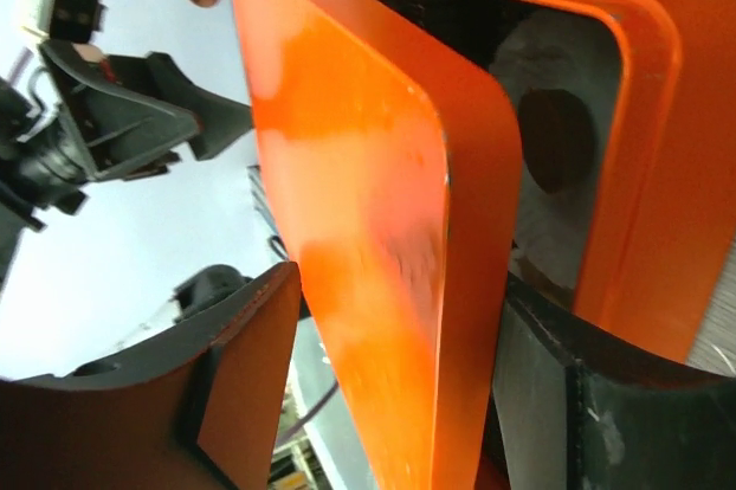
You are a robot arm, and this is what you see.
### Check the distance from my fingertips to the white paper cup near column 547, row 52.
10.0 cm

### For the lid near column 376, row 218, what's the left/right correction for the gripper?
Left 0.2 cm

### Tell me how much farther the gripper must advance to line up with the box near column 730, row 101.
0.9 cm

### gripper to the box near column 730, row 101: go left or go right?
Right

